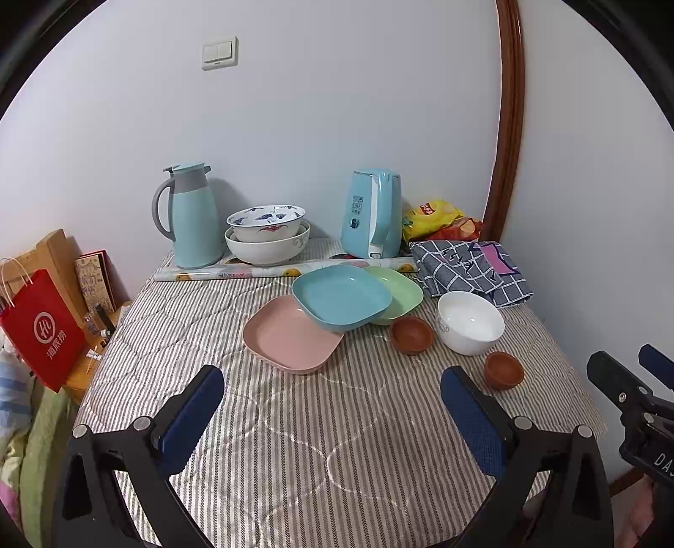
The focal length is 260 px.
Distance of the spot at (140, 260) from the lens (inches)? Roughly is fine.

Its depth is about 26 inches.

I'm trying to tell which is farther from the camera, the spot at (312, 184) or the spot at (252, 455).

I'd go with the spot at (312, 184).

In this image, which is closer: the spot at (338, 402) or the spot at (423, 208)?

Looks like the spot at (338, 402).

